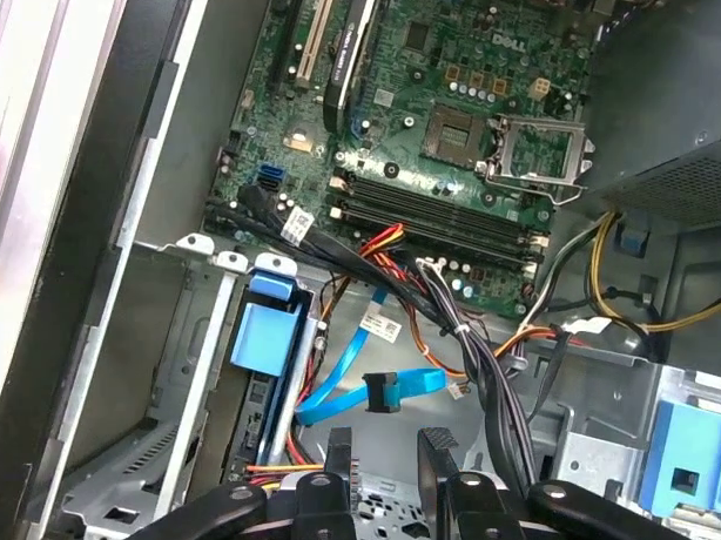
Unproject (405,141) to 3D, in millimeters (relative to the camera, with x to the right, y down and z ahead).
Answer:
(33, -95, 345)

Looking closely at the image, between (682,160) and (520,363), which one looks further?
(520,363)

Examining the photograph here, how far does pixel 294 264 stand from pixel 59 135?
0.892 feet

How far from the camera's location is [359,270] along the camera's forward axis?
0.884 feet

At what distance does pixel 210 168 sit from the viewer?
31.9 centimetres

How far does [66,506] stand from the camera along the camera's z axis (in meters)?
0.187

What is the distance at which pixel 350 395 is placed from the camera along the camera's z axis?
246mm

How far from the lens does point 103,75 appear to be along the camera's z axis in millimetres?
176

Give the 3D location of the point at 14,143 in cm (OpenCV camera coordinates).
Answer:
(-26.0, -9.5, 34.5)

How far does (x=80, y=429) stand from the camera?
0.221m

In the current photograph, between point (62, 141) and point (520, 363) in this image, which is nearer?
point (520, 363)

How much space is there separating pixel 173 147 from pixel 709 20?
29.1cm

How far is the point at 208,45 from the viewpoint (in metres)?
0.252

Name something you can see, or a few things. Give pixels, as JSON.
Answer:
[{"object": "flat blue wire", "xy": [364, 390]}]

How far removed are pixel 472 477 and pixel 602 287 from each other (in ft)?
0.965

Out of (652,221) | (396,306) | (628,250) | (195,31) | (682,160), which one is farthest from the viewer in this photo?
(628,250)

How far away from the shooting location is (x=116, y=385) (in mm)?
259

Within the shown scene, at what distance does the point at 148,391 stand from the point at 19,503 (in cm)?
15.6
